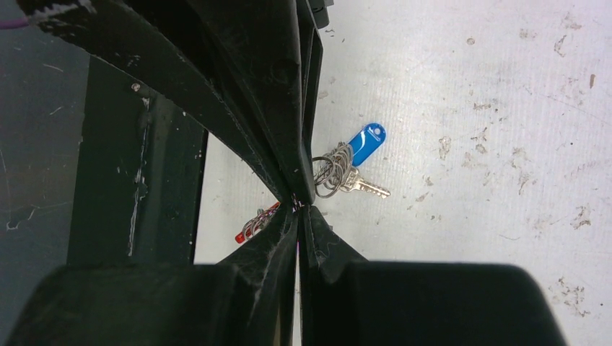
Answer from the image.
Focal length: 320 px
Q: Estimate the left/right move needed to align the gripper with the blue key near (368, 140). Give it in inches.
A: right: 2.5 inches
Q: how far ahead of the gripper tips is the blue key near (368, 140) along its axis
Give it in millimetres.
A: about 130 millimetres
